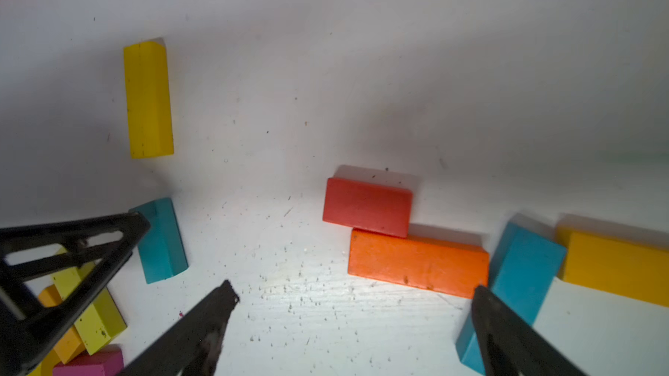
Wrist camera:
[request] Which is closest to the pincers, the yellow block near (143, 56) or the magenta block near (89, 363)?
[reply] The yellow block is the nearer one.
[request] Say whether the teal block near (164, 260) is less than 0.1 m from the pincer tips.
[reply] no
